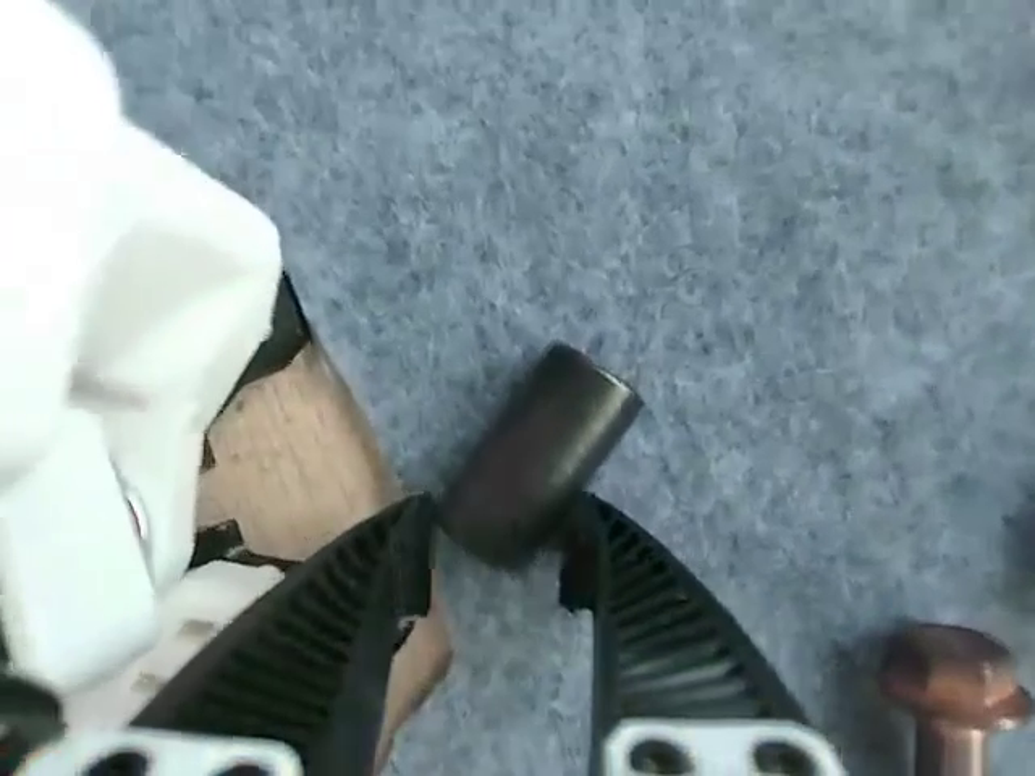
Q: Whats the length of the held sleeve
No need to be exact. Tell me briefly.
A: About 0.04 m.
Q: narrower than 0.03 m, the held sleeve? Yes or no?
A: yes
Q: What depth would a depth sensor at the camera report for the held sleeve? No need to be exact. Tell me briefly.
A: 0.12 m or so.
